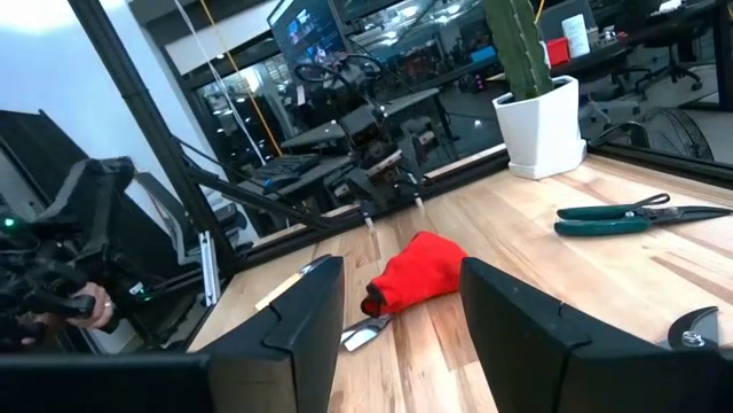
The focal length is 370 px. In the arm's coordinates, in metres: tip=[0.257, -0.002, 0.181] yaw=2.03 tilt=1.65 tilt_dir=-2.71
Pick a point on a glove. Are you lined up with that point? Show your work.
Glove: pixel (420, 275)
Where the gripper would land if it went straight down: below the picture
Error right in the picture ~ -0.016 m
Error up in the picture ~ 0.279 m
Picture right, in the arm's axes = (cos(yaw), sin(yaw)) = (cos(2.03), sin(2.03)) = (-0.443, 0.896)
Picture up, in the arm's axes = (-sin(yaw), cos(yaw)) = (-0.896, -0.443)
Move = error right * picture right + error up * picture up = -0.016 * (-0.443, 0.896) + 0.279 * (-0.896, -0.443) = (-0.243, -0.138) m
New position = tip + move = (0.257, -0.002) + (-0.243, -0.138) = (0.014, -0.140) m
Distance to move = sqrt((-0.243)**2 + (-0.138)**2) = 0.279 m
Lined up (within 0.02 m)? 0.279 >= 0.02, so no
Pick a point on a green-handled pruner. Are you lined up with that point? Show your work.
Green-handled pruner: pixel (612, 219)
Where the gripper would land if it went straight down: below the picture
Error right in the picture ~ 0.212 m
Error up in the picture ~ 0.305 m
Picture right, in the arm's axes = (cos(yaw), sin(yaw)) = (cos(2.03), sin(2.03)) = (-0.443, 0.896)
Picture up, in the arm's axes = (-sin(yaw), cos(yaw)) = (-0.896, -0.443)
Move = error right * picture right + error up * picture up = 0.212 * (-0.443, 0.896) + 0.305 * (-0.896, -0.443) = (-0.367, 0.055) m
New position = tip + move = (0.257, -0.002) + (-0.367, 0.055) = (-0.110, 0.053) m
Distance to move = sqrt((-0.367)**2 + 0.055**2) = 0.371 m
Lined up (within 0.02 m)? 0.371 >= 0.02, so no
